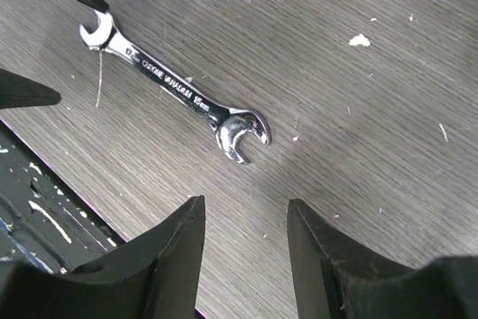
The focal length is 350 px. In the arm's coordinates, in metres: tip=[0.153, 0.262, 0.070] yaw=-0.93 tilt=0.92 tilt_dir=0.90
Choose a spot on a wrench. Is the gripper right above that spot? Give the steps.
Wrench: pixel (230, 123)
Going straight down, the gripper lands at: (278, 194)
Error right in the picture ≈ -0.029 m
Error up in the picture ≈ 0.043 m
Picture right, in the arm's axes = (cos(yaw), sin(yaw)) = (cos(-0.93), sin(-0.93)) = (0.598, -0.802)
Picture up, in the arm's axes = (-sin(yaw), cos(yaw)) = (0.802, 0.598)
Move = error right * picture right + error up * picture up = -0.029 * (0.598, -0.802) + 0.043 * (0.802, 0.598) = (0.017, 0.049) m
Target = tip + move = (0.153, 0.262) + (0.017, 0.049) = (0.170, 0.311) m
Length of the move = sqrt(0.017^2 + 0.049^2) = 0.052 m
Lined up (within 0.02 m)? 0.052 >= 0.02, so no
